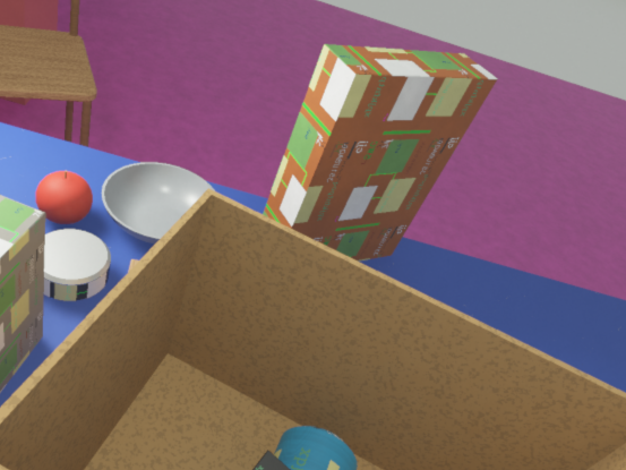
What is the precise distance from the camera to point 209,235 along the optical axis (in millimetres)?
460

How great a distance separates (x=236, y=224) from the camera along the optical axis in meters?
0.445

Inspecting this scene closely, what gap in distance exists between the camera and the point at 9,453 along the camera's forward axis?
0.279 m

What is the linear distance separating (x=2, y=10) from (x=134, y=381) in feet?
6.756

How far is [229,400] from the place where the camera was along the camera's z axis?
0.552 meters

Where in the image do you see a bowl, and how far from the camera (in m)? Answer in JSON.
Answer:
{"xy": [151, 197], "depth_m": 0.737}

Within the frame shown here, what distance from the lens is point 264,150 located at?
2.593 meters

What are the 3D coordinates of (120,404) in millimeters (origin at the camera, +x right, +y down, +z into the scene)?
(-170, 150, 470)

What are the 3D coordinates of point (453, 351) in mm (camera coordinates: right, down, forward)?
(109, 92, 448)

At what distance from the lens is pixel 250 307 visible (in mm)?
492

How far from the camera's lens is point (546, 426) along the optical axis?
46.0 centimetres

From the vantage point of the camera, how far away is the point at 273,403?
0.556 m
